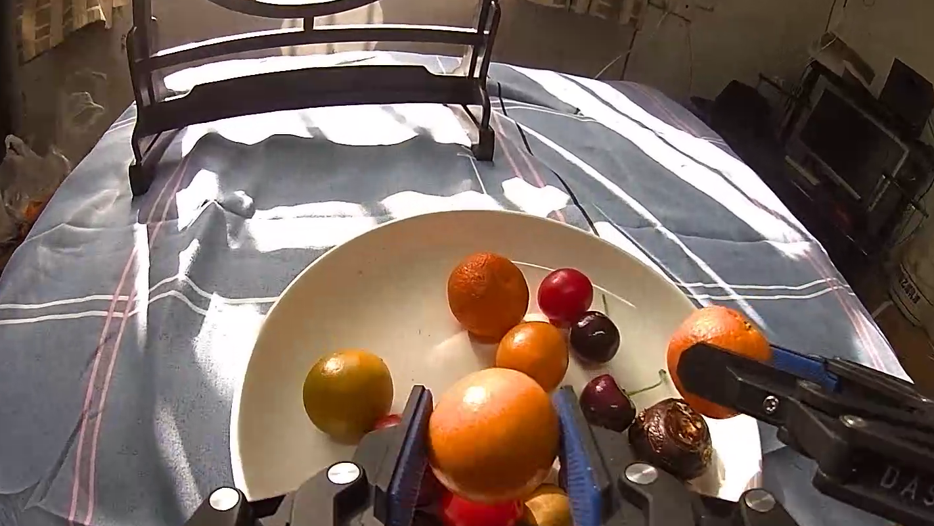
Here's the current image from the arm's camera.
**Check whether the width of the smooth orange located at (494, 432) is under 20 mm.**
no

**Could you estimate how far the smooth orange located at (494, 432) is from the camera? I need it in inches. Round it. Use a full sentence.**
The distance between the lens and the smooth orange located at (494, 432) is 4 in.

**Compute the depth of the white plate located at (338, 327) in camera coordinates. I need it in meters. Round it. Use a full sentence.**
Measured from the camera, the white plate located at (338, 327) is 0.19 m away.

